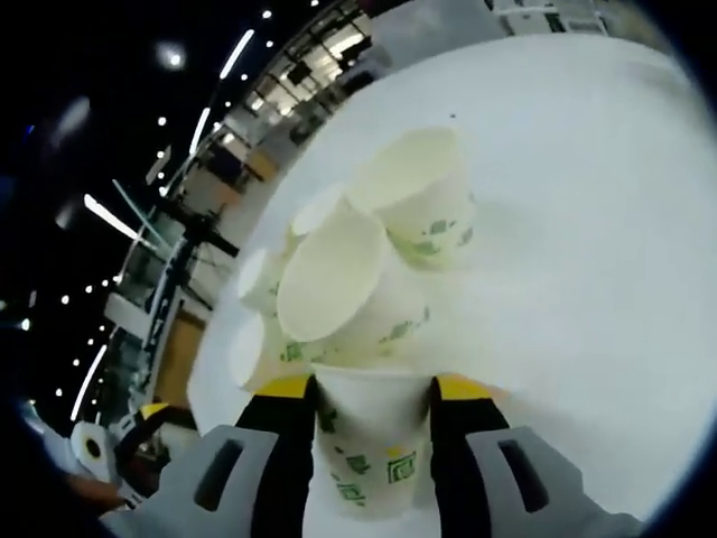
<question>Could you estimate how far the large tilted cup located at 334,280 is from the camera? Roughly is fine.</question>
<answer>4 in</answer>
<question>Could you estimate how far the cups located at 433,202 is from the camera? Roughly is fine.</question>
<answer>5 in</answer>
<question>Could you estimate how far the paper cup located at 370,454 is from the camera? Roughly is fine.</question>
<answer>3 in</answer>
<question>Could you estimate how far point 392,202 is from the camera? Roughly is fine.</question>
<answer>5 in</answer>
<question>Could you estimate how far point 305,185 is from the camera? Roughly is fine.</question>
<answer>18 in</answer>
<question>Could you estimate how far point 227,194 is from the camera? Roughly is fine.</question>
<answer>180 in</answer>
